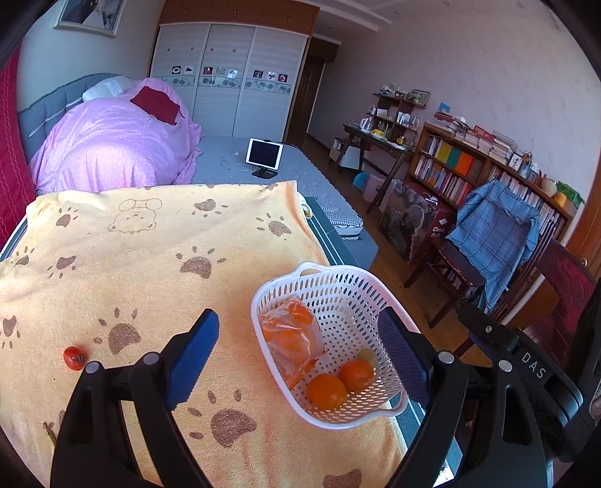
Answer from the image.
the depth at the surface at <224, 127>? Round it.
Maybe 319 cm.
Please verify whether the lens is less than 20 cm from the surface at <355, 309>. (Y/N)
N.
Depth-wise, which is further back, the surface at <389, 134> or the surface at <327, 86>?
It's the surface at <327, 86>.
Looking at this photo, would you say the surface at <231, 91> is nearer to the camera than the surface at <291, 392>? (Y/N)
N.
